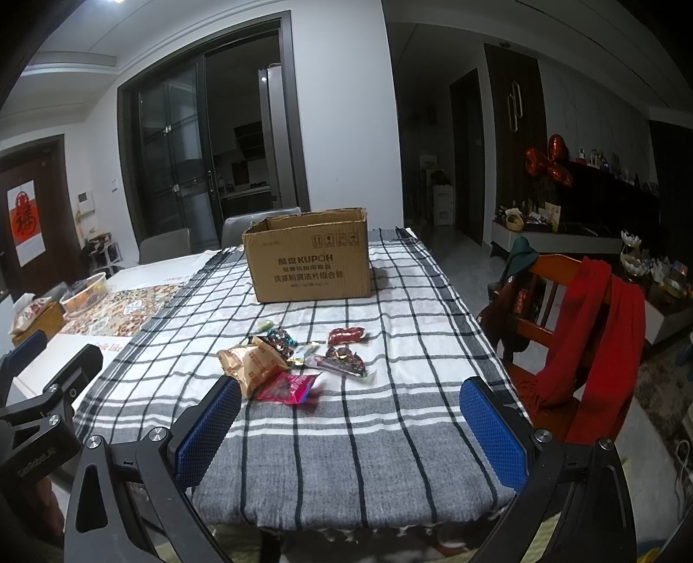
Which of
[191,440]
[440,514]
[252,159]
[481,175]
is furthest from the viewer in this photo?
[252,159]

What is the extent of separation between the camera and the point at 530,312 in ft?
1.84

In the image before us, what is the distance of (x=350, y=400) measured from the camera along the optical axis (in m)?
0.30

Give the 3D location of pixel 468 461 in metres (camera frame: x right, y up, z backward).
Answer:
(0.118, -0.163, -0.211)

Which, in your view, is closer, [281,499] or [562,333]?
[281,499]

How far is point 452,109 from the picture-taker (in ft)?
8.77

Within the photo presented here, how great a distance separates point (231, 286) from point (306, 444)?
493 millimetres

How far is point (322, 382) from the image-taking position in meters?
0.33

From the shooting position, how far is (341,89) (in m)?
1.25

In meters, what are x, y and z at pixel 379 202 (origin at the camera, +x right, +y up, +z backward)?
(0.184, 0.606, -1.618)

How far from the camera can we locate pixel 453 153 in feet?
10.12

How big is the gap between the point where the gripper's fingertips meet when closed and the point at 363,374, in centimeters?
21.1

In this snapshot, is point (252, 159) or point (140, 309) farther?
point (252, 159)

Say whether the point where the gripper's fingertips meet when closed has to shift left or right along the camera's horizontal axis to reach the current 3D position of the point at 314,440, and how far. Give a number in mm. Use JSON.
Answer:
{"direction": "left", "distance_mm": 41}

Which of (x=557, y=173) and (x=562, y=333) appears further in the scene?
(x=557, y=173)

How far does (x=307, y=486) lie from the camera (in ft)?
0.69

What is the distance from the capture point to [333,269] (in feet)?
1.60

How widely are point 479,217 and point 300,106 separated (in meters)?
2.35

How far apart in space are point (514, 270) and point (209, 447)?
2.131 feet

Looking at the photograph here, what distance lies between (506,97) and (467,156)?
3.760 feet

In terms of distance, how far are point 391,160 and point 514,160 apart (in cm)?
153.6

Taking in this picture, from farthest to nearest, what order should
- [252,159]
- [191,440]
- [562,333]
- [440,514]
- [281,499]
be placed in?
[252,159]
[562,333]
[281,499]
[440,514]
[191,440]

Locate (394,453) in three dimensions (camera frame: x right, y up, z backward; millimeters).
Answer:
(44, -157, -236)

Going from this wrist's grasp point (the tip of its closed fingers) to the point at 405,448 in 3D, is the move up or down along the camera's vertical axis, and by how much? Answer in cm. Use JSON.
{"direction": "down", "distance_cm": 11.8}

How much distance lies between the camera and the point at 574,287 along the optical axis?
16.60 inches

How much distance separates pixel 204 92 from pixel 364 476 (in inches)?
87.32

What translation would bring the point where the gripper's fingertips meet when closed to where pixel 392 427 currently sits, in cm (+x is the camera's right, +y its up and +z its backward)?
(4.4, -10.4, -13.4)
